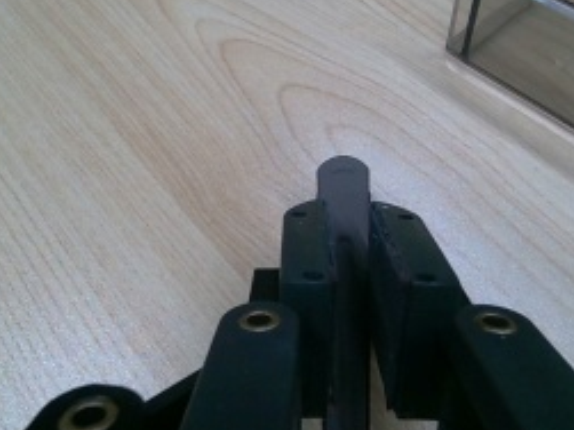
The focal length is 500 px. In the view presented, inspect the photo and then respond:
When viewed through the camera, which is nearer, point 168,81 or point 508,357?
point 508,357

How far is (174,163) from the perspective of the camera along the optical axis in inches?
5.41

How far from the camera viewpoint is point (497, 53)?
0.135m

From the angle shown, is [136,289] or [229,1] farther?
[229,1]

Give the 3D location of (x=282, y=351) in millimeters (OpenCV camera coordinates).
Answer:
(-1, 17, 63)

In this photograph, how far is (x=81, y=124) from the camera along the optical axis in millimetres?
149

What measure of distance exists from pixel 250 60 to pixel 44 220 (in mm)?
76

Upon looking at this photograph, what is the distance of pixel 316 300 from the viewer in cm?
7.3

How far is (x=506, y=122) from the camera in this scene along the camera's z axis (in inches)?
5.28

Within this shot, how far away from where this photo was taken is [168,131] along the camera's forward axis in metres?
0.144

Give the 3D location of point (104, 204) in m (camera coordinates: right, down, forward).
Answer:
(-0.048, -0.003, 0.132)

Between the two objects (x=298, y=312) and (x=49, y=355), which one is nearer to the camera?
(x=298, y=312)

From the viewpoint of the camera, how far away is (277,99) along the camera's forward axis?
5.78 inches

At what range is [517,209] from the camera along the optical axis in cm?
11.9

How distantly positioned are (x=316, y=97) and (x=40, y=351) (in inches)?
3.81

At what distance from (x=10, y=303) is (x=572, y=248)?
133 millimetres

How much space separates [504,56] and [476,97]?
1.3 centimetres

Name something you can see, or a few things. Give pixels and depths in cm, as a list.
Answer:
- thin black rod [346,188]: 10.1 cm
